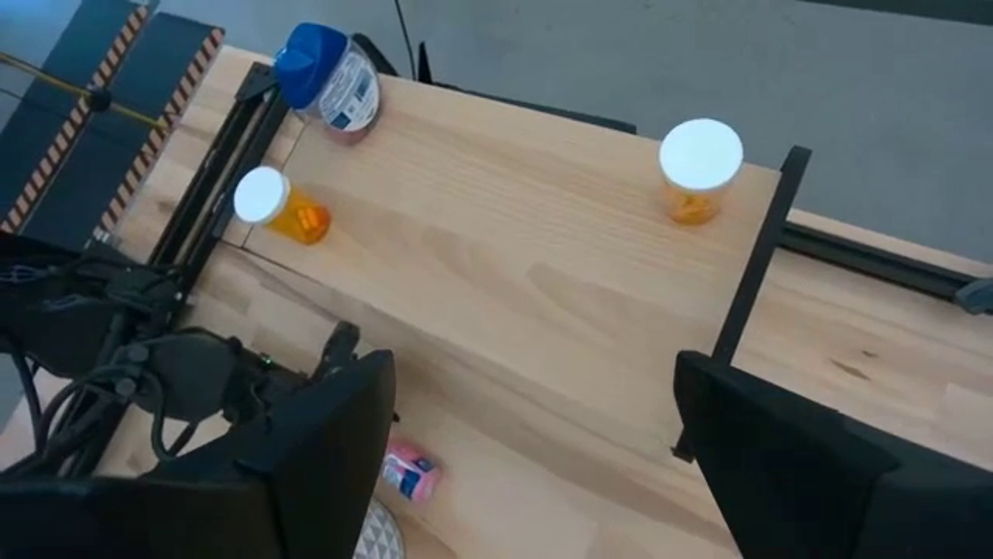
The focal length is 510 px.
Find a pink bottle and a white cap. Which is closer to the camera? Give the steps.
Pink bottle: pixel (411, 472), depth ≈ 47.1 cm
White cap: pixel (702, 152), depth ≈ 28.9 cm
Compare the depths: 28.9 < 47.1
Answer: white cap
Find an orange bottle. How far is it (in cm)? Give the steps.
Pixel: (273, 207)
Opposite edges: (238, 187), (330, 221)
Size in pixels = √((330 - 238)² + (221 - 187)²) = 98 px
Actual size ≈ 7.5 cm
Distance = focal length × actual size / size in pixels = 510 × 7.5 / 98 = 39.0 cm
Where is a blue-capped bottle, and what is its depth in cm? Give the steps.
Pixel: (326, 72)
Opposite edges: (285, 46), (377, 115)
Size in pixels = √((377 - 285)² + (115 - 46)²) = 115 px
Actual size ≈ 8.9 cm
Distance = focal length × actual size / size in pixels = 510 × 8.9 / 115 = 39.5 cm
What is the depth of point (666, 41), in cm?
148.2
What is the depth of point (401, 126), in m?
0.439
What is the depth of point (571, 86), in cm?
154.1
